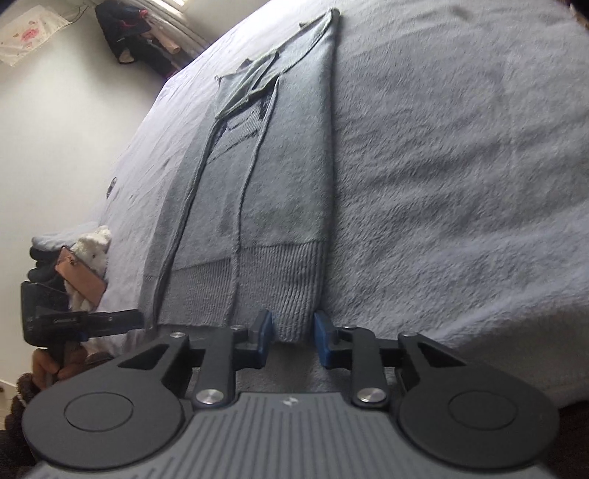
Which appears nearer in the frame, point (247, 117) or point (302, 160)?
point (302, 160)

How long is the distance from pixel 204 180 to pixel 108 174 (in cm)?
197.8

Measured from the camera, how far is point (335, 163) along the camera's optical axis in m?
0.209

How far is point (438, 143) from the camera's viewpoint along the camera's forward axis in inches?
6.12

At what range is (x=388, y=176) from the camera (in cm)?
17.3

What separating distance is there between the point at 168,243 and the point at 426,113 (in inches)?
12.35

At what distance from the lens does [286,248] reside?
7.45 inches

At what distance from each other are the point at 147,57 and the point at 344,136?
2850mm

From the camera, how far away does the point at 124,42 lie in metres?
1.638

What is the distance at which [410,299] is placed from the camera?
0.133 meters

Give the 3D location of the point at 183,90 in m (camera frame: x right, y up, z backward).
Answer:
(-0.470, 0.693, -0.986)

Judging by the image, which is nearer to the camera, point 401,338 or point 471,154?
point 401,338

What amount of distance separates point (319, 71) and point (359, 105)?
0.093 meters

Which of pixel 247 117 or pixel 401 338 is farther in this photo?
pixel 247 117

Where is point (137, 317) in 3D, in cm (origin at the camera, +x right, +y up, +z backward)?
(-18.2, -8.0, -28.2)

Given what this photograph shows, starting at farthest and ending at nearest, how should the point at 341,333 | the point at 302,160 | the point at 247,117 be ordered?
1. the point at 247,117
2. the point at 302,160
3. the point at 341,333

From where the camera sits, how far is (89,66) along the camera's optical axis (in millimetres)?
1530

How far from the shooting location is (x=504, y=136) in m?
0.123

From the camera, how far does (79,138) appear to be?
1.533 metres

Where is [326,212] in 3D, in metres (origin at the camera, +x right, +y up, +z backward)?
(0.025, 0.025, -0.185)

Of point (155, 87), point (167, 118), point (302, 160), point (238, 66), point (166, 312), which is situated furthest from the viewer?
point (155, 87)

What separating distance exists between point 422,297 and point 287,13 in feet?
3.003

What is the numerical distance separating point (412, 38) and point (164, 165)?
533 mm
